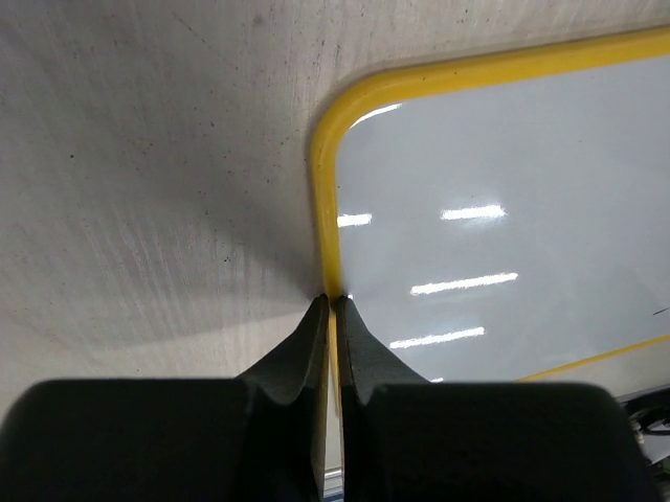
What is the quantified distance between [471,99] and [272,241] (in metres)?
0.068

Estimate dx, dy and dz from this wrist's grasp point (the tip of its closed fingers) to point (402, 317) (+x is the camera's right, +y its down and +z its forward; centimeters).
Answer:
(3.2, 0.7, 2.4)

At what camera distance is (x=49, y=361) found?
14.0cm

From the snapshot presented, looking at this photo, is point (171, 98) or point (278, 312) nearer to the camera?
point (171, 98)

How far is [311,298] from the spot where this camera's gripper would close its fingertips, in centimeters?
0.7

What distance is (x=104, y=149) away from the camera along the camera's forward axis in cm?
9.2

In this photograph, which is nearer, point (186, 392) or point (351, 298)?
point (186, 392)

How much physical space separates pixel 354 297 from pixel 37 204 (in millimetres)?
101

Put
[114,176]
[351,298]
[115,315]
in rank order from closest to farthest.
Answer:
[114,176] → [115,315] → [351,298]

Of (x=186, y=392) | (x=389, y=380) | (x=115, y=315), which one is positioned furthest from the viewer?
(x=115, y=315)

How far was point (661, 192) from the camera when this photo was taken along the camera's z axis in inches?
5.94

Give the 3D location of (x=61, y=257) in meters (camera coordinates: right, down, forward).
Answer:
(-0.073, -0.001, 0.110)

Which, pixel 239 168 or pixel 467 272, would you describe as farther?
pixel 467 272

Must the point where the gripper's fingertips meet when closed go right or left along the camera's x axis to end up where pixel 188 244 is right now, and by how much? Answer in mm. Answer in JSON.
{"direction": "left", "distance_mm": 39}

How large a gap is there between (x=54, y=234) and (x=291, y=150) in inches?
2.54

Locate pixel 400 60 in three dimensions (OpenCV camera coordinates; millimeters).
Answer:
(16, -46, 94)

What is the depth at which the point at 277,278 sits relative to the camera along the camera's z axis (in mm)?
139

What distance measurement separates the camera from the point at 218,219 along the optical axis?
114mm

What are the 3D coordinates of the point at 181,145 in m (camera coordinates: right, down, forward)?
(-0.035, -0.027, 0.096)

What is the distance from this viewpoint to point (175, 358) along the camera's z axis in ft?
0.514

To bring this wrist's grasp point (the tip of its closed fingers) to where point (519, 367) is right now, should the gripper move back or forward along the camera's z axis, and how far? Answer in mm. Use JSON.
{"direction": "forward", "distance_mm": 92}

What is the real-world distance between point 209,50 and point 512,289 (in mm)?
151

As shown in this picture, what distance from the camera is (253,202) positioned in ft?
0.371

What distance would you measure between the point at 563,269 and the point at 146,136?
0.168 m

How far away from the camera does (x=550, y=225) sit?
5.92 inches

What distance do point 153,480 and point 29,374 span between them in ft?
0.487

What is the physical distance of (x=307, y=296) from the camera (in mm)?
149
